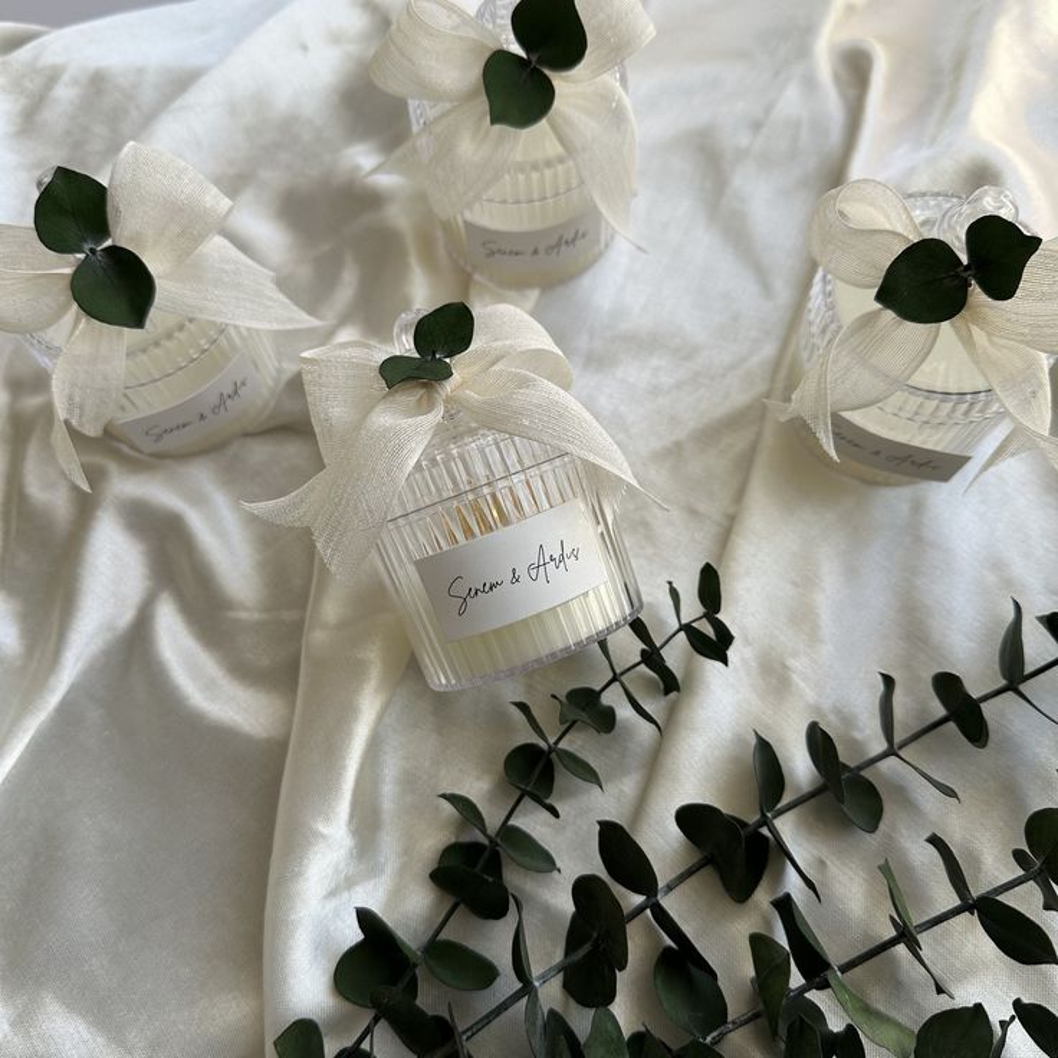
**How long is it, the dark green leaf pair at (950, 279)?**
4.8 centimetres.

**What's the real length of the clear glass jar at (502, 555), longest dimension?**
11.0 centimetres.

**Any idea how wide the small candle jar with bow at (467, 492) is?**
8.7 centimetres.

**How much jaw opening does the clear glass jar at (502, 555) require?**
6.9 centimetres.

**What's the range from the camera to the ribbon loop at (410, 420)?**
42.3 centimetres.

**Say the depth of the clear glass jar at (502, 555).**
44.3 centimetres.

**real length of the white label on jar at (513, 572)?**
5.2 centimetres.

